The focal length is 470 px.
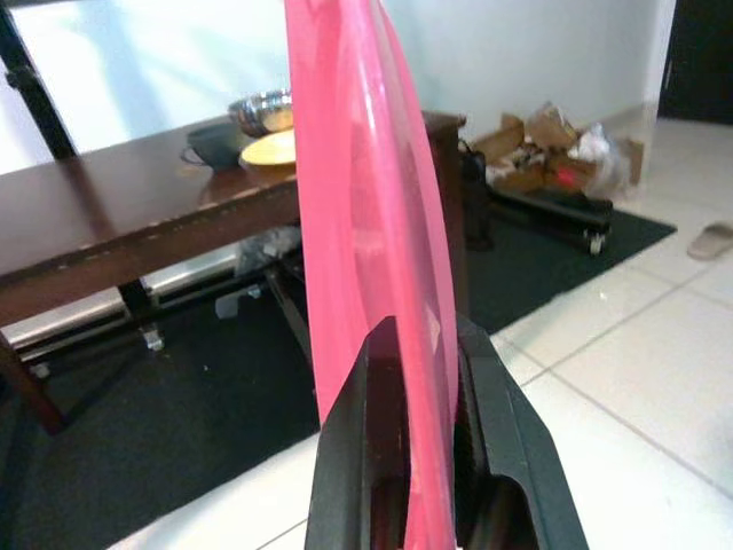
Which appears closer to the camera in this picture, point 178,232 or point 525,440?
point 525,440

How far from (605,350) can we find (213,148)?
98.3cm

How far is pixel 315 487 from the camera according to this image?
6.5 centimetres

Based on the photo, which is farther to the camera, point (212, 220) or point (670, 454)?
point (670, 454)

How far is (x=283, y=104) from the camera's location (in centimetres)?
83.0

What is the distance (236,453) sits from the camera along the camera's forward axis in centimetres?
100.2

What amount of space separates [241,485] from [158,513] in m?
0.163

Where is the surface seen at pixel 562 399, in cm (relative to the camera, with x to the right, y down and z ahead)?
(42.2, 28.6, 101.4)

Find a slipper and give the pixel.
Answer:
(712,238)

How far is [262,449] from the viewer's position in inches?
39.38

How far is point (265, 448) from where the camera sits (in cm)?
100.2

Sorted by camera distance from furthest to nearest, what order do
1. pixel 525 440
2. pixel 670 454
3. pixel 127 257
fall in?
pixel 670 454 > pixel 127 257 > pixel 525 440

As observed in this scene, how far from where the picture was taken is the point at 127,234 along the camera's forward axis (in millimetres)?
561

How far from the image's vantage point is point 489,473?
2.50 inches

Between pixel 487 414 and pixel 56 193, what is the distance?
0.935 m

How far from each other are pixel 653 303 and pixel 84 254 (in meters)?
1.303

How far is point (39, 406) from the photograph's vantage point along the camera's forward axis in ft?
3.627

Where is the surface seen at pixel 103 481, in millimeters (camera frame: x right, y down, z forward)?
(-572, 458, 989)
